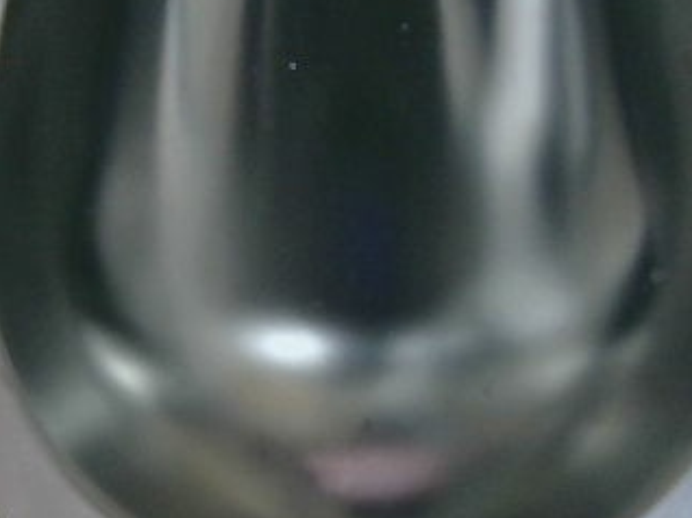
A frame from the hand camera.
[request] Which of the spot at pixel (405, 390) and the spot at pixel (599, 501) is the camera farther from?
[reply] the spot at pixel (599, 501)
[request] Quick one: depth of the spot at pixel (318, 244)?
[reply] approximately 127 millimetres
[request] Depth of the spot at pixel (645, 190) from the viewer?
[reply] approximately 152 millimetres
